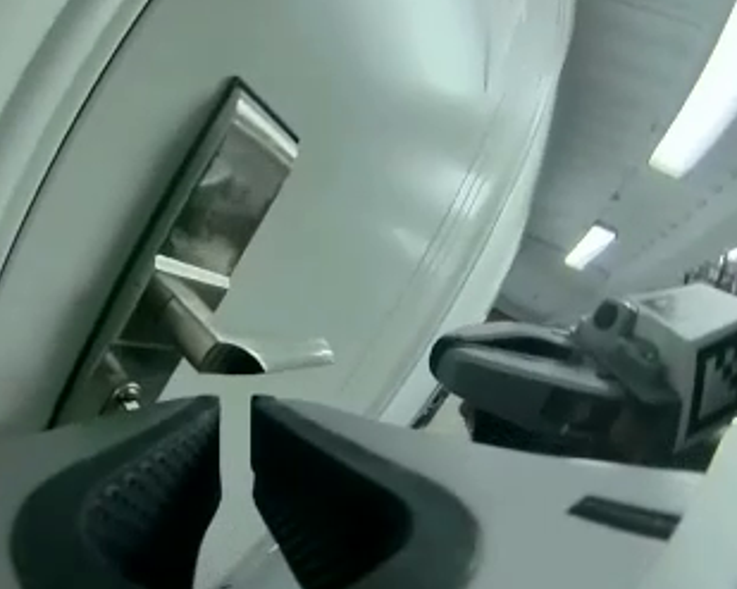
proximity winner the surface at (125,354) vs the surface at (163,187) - The surface at (163,187).
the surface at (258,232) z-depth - 256 millimeters.
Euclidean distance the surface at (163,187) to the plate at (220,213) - 43 millimeters.
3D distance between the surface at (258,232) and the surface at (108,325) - 128 millimeters.
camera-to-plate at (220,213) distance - 194 millimeters.
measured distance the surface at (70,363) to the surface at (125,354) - 34 millimeters.
